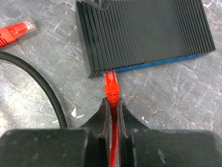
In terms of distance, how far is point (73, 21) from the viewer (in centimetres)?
16.2

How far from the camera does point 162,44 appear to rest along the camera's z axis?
147 millimetres

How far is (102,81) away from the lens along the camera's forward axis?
6.23 inches

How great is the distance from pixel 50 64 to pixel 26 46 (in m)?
0.029

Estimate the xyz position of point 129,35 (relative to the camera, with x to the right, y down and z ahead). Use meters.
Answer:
(0.018, -0.046, 0.142)

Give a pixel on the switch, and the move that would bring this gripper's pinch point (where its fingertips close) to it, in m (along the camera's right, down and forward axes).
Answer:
[143, 35], offset (0.028, -0.065, -0.004)

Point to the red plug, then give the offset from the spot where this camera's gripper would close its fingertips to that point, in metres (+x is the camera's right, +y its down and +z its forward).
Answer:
(111,85), offset (-0.004, -0.016, -0.007)

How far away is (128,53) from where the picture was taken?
5.49 inches

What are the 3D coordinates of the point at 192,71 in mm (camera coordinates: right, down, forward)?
(102, -15, 182)

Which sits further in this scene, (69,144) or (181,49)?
(181,49)

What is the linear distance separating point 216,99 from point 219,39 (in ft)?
0.273

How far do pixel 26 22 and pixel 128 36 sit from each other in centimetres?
9.7

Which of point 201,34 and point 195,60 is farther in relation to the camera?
point 195,60

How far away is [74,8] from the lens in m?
0.164

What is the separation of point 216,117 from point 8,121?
8.93 inches

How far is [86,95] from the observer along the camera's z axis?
6.02 inches

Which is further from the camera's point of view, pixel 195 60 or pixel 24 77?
pixel 195 60

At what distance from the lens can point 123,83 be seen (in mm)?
162

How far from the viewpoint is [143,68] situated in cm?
17.0
